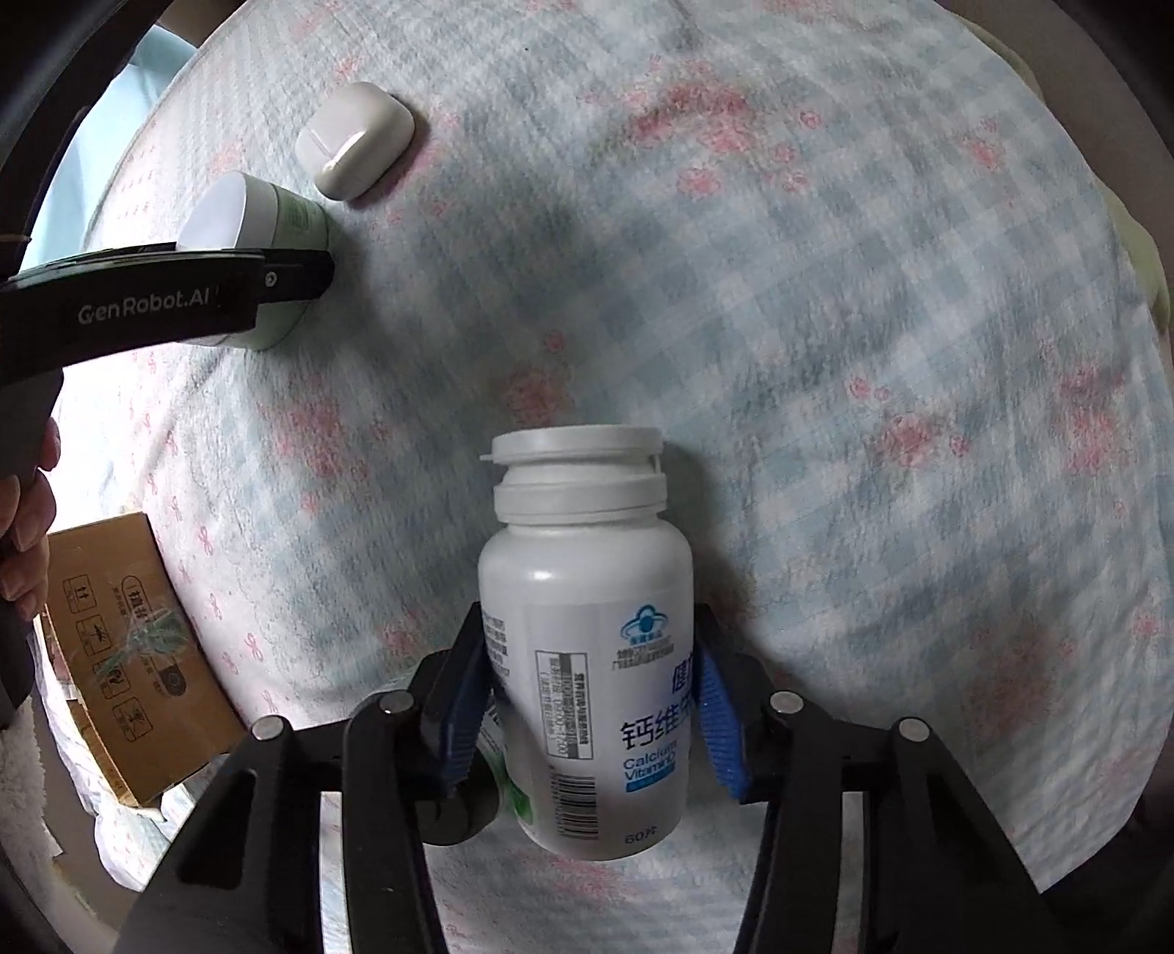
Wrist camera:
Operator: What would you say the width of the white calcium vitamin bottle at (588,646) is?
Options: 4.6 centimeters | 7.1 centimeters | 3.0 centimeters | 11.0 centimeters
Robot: 4.6 centimeters
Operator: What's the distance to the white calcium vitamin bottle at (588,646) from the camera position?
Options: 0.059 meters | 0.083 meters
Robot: 0.083 meters
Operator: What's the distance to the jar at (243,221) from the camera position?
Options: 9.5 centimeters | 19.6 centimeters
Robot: 9.5 centimeters
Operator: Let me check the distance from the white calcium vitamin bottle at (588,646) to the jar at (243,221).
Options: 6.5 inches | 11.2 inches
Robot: 6.5 inches
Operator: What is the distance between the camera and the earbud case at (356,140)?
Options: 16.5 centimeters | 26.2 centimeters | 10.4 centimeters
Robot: 10.4 centimeters
